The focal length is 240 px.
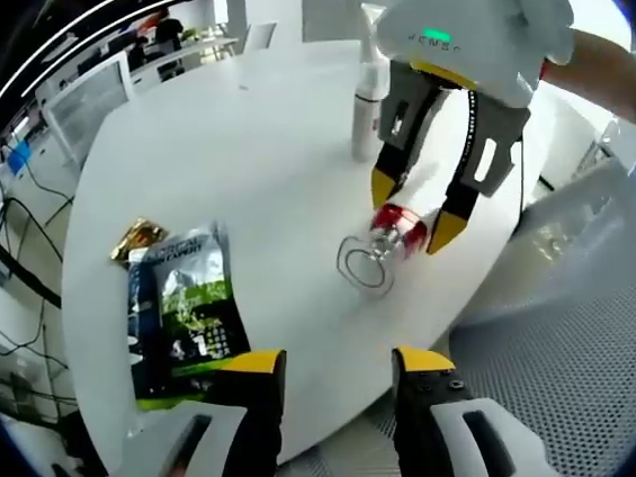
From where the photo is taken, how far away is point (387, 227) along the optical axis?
0.150m

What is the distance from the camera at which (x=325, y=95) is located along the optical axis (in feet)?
1.345

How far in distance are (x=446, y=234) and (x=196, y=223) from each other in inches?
8.95

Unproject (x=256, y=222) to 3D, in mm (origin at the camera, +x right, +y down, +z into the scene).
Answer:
(-59, -16, 223)

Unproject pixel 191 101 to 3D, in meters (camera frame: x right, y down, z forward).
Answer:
(-0.306, -0.329, 0.448)

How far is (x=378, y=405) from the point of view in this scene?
13.1 centimetres

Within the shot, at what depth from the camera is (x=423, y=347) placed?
6.03 inches

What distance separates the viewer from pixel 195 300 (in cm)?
17.3

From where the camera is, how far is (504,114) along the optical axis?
0.086 m

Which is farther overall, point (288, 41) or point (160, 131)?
point (288, 41)

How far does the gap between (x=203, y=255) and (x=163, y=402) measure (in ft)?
0.441

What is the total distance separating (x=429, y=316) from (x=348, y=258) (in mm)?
83

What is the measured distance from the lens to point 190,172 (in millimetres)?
275

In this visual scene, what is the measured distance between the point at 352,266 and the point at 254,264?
8.2 cm

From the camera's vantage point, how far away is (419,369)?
77 millimetres

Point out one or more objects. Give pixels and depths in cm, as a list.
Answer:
- small gold wrapper (136, 239): 21.2 cm
- tall white bottle (367, 97): 20.6 cm
- round white table (244, 164): 27.6 cm

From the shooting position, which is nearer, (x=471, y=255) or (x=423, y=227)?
(x=423, y=227)

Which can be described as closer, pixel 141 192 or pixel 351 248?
pixel 351 248
